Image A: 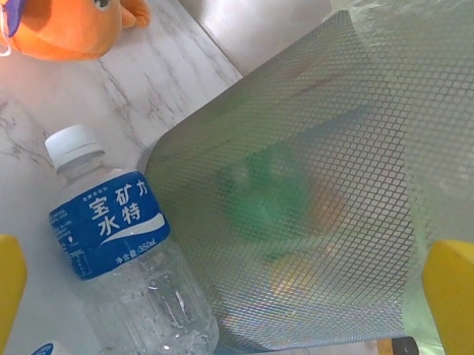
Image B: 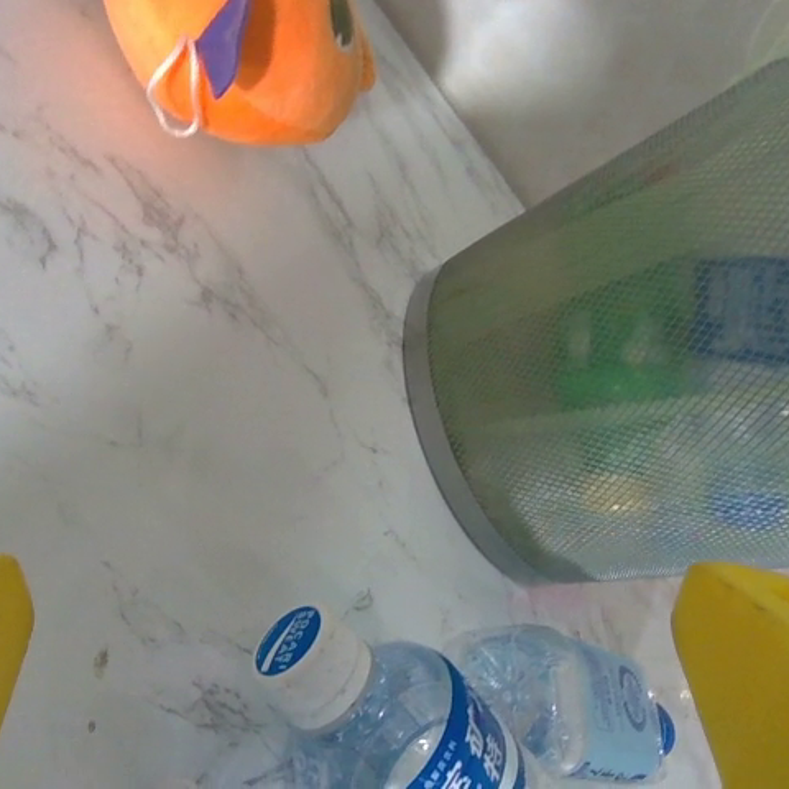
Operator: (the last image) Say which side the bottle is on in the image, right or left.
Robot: Right.
